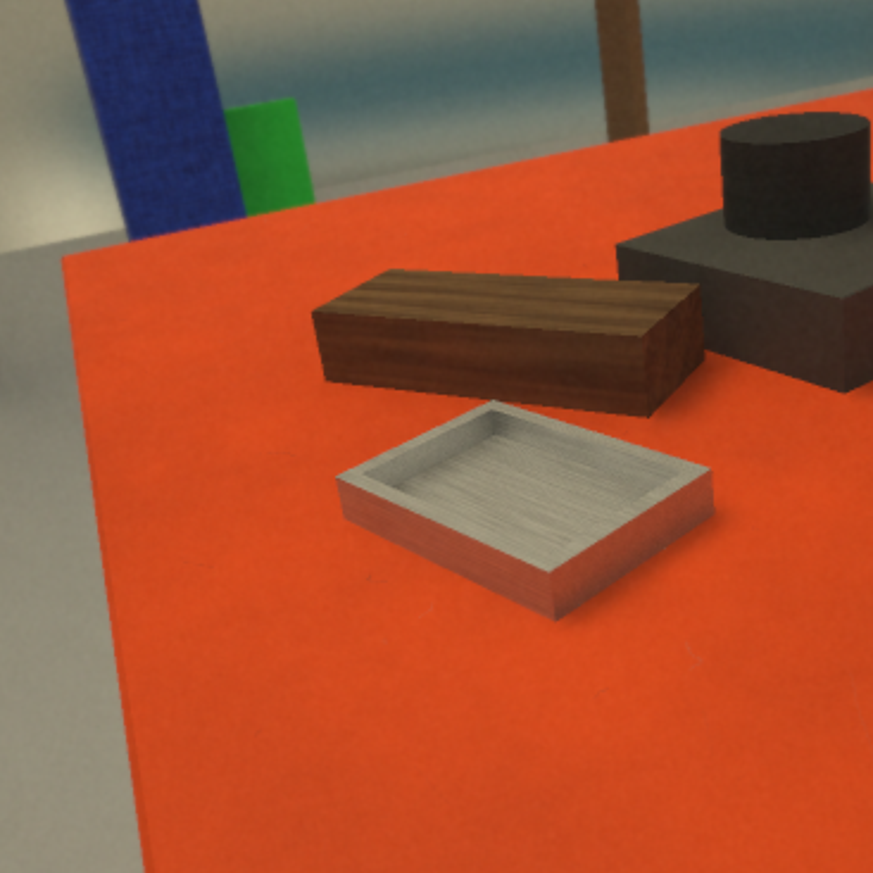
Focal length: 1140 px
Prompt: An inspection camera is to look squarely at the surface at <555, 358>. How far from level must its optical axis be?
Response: about 0°

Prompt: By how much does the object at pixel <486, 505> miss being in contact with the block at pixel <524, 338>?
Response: about 2.5 centimetres

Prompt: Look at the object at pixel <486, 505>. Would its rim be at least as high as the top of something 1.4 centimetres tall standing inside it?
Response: nope

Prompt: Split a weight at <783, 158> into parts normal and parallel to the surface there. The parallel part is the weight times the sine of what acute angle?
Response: about 90°

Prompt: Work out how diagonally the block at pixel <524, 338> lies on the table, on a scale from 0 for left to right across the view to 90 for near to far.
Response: about 33°

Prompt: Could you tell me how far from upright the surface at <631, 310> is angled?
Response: about 90°

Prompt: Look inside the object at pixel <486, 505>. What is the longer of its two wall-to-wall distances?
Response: about 7.1 centimetres

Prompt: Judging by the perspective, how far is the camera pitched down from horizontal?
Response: about 24°

